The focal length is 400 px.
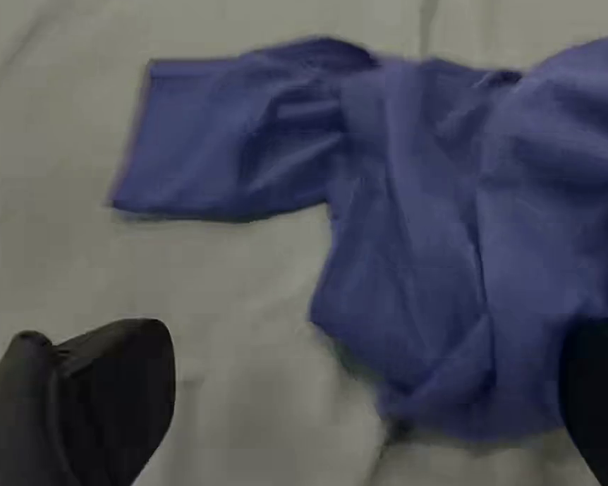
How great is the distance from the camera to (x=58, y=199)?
15.3 centimetres

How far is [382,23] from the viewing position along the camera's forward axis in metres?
0.200

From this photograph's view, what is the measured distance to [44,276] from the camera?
0.139m

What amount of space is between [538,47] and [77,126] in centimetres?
26.4

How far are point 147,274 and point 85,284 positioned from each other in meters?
0.025

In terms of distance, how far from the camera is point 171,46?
19.0 cm

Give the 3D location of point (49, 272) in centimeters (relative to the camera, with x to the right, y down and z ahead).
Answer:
(-9.9, 1.7, 14.0)

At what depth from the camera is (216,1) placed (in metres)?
0.207

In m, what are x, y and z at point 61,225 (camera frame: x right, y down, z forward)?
(-0.099, -0.001, 0.148)

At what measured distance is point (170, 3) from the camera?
0.206 meters

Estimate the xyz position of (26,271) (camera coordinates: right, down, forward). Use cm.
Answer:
(-11.0, 1.8, 14.0)

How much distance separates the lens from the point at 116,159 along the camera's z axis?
160 mm

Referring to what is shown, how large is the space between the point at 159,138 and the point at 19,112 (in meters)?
0.090

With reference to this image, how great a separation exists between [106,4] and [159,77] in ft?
0.299

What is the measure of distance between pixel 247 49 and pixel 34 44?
5.51 inches

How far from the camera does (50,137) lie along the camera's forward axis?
0.165 m

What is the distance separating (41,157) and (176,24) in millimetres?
106

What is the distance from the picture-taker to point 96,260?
143mm
